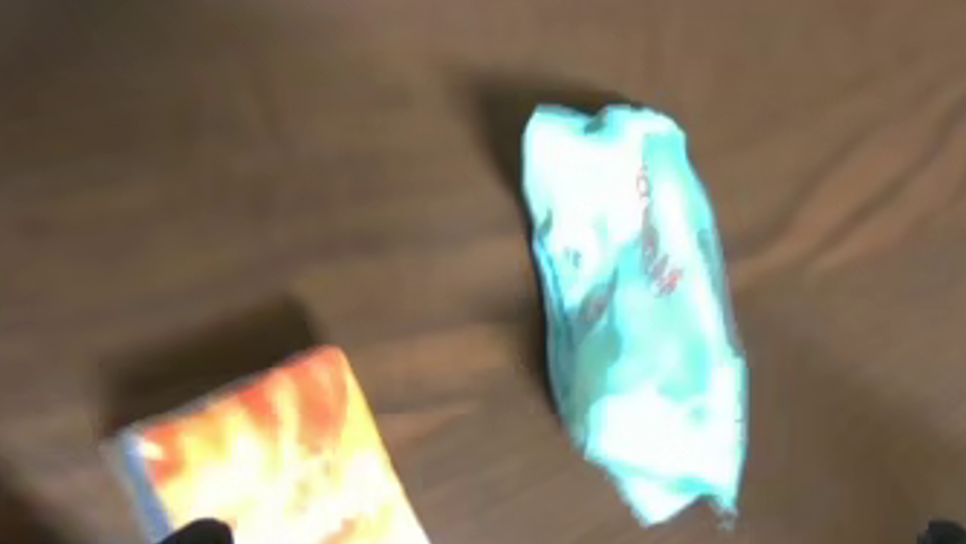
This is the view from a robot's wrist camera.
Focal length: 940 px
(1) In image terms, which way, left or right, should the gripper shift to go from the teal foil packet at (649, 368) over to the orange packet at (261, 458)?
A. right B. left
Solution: B. left
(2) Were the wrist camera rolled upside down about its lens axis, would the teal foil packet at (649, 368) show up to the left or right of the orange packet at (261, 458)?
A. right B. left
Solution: B. left
